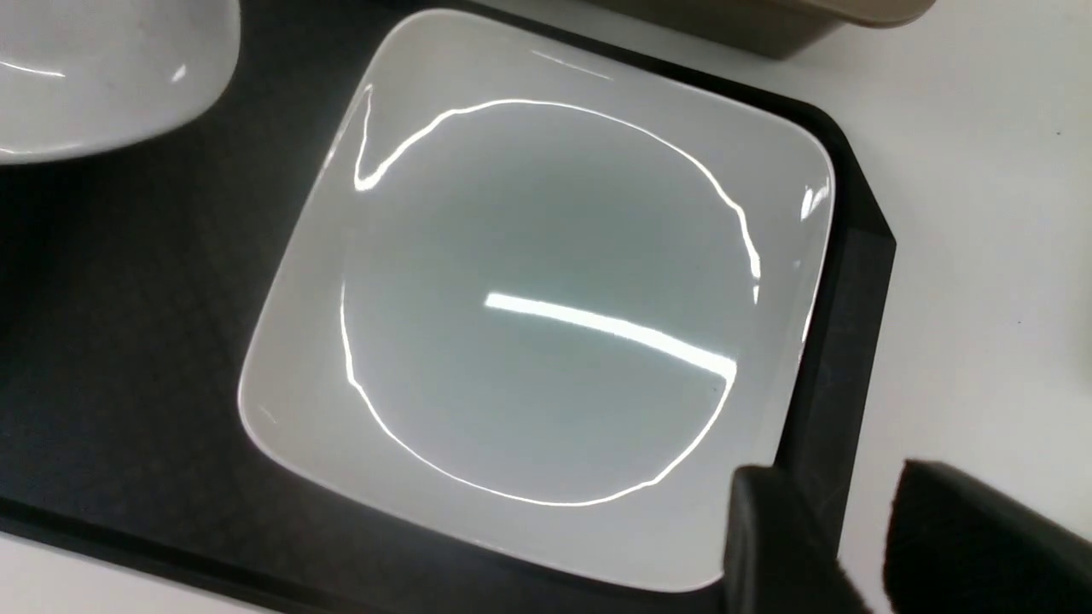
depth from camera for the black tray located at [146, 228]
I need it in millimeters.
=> 364 millimeters
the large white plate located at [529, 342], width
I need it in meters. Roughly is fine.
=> 0.24 meters
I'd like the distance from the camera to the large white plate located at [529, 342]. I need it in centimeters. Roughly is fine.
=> 36 centimeters
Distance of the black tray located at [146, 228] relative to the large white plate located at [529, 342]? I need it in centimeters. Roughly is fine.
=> 19 centimeters
